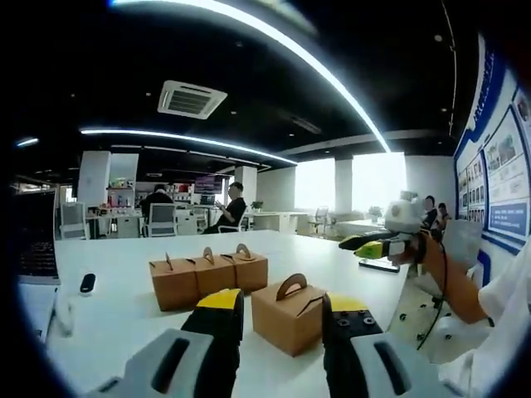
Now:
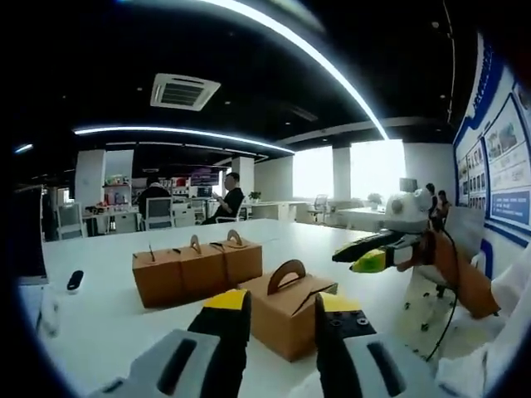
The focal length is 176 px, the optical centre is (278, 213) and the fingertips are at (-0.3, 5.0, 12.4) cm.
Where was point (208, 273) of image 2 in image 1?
[220, 282]
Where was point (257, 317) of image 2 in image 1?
[265, 319]
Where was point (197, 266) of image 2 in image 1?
[210, 276]
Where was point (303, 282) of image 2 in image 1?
[305, 292]
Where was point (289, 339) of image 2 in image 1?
[293, 337]
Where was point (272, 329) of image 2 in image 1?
[279, 330]
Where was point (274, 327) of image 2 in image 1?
[280, 327]
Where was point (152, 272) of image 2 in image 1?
[170, 280]
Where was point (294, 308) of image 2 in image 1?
[299, 311]
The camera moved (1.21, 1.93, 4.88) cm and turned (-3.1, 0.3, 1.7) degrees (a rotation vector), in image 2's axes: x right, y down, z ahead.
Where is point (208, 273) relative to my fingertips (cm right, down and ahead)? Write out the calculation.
Match in image 1: (220, 282)
Lens distortion: too large to triangulate
Estimated depth ≈ 31.6 cm
Right of the camera ≈ -14.0 cm
Down from the camera ≈ 11.8 cm
From the fingertips = (right, down, depth) − fingertips = (-14.0, 11.8, 31.6) − (-0.3, 5.0, 12.4) = (-13.7, 6.8, 19.2) cm
Between the fingers? no
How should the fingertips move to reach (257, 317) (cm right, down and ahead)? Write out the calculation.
Match in image 1: (265, 319)
Lens distortion: too large to triangulate
Estimated depth ≈ 19.0 cm
Right of the camera ≈ -2.6 cm
Down from the camera ≈ 12.8 cm
From the fingertips = (right, down, depth) − fingertips = (-2.6, 12.8, 19.0) − (-0.3, 5.0, 12.4) = (-2.3, 7.8, 6.6) cm
Between the fingers? no
